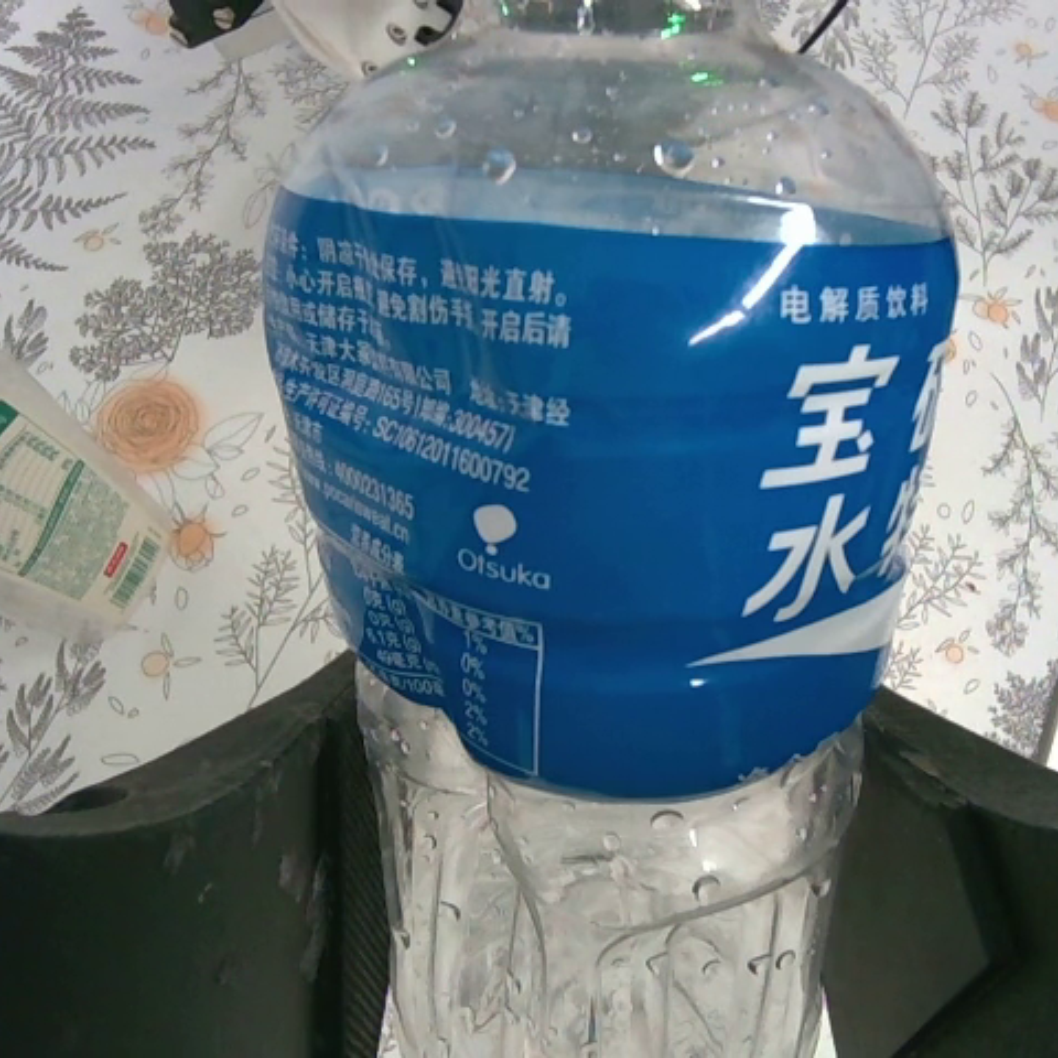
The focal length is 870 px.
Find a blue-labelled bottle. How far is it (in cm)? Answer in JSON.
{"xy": [609, 265], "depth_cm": 5.9}
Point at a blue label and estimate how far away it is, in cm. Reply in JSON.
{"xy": [609, 463], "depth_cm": 6.2}
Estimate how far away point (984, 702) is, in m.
0.35
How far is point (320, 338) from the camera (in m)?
0.07
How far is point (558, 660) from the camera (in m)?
0.07
